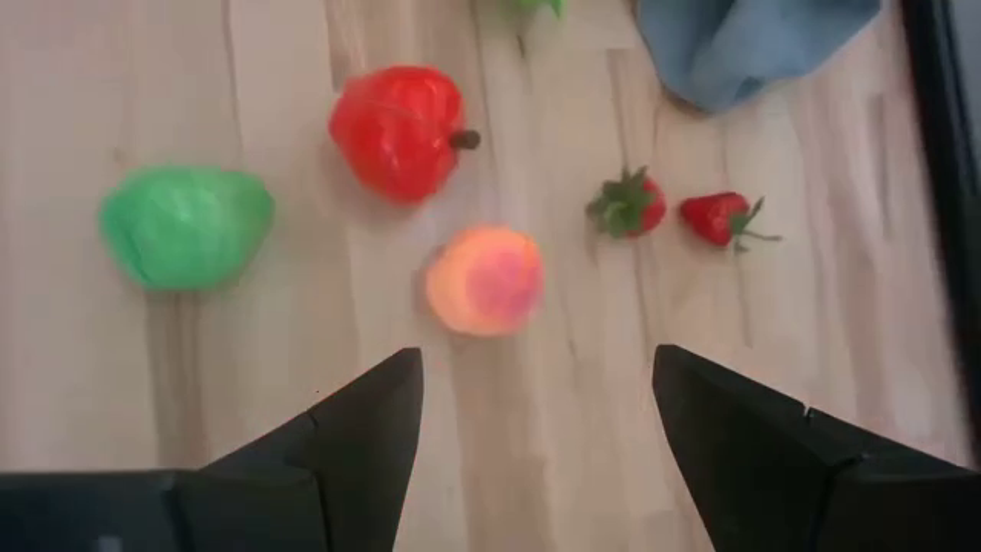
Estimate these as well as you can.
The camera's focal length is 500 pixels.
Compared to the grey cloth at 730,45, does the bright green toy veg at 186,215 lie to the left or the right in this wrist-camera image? Left.
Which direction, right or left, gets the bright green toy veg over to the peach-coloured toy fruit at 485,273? Right.
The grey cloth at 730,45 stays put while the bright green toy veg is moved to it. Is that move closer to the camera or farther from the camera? Farther.
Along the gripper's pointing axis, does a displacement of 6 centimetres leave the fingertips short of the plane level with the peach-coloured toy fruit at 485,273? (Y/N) Y.
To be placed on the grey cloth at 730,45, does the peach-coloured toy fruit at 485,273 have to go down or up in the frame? Up.
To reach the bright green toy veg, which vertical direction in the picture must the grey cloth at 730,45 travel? Down.
